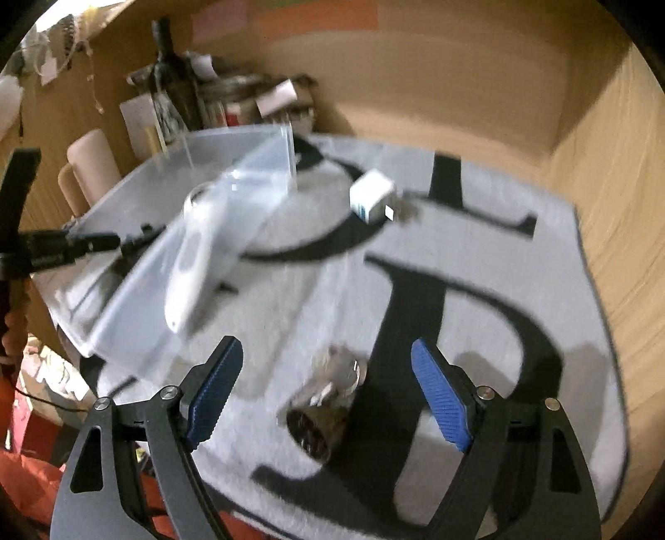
How far back from the lens is the white charger plug near <372, 196> (cm)?
approximately 22.2 centimetres
Is the distance from the camera to the point at <365, 397> smaller than the distance from the camera to the point at <504, 262>? Return a boolean.
true
How much is the distance from the point at <234, 354> to the bin near <245, 166> (cm)?
approximately 15.1 centimetres
Verify: the point at <185, 95> has smaller depth from the camera than the bin near <245, 166>. Return a boolean.
false
Looking at this photo, what's the depth of the point at <399, 75> (cm)?
approximately 30.5 centimetres
